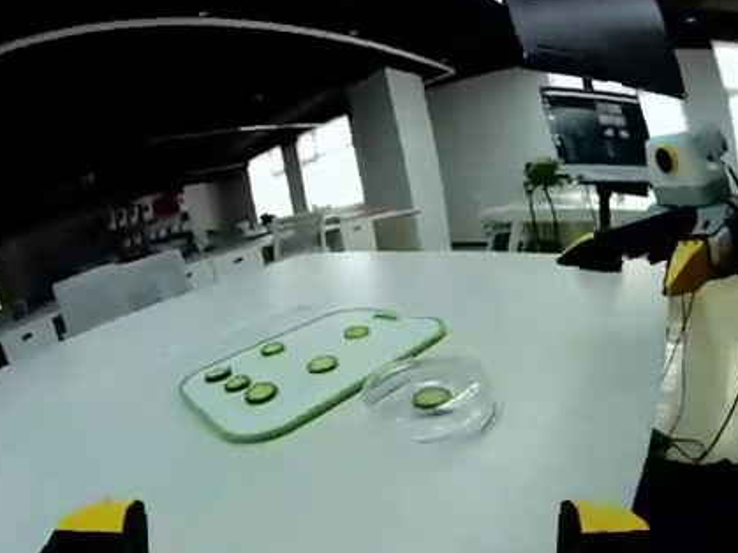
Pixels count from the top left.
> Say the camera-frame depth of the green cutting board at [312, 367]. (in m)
around 0.374 m
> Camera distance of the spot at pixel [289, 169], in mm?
around 5981 mm
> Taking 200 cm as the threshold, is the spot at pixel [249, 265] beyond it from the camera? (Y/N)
Y
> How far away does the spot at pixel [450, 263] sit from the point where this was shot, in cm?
around 81.9 cm
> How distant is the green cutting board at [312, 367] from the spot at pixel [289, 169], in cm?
around 604.8 cm
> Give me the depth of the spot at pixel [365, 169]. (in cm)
around 481.6 cm
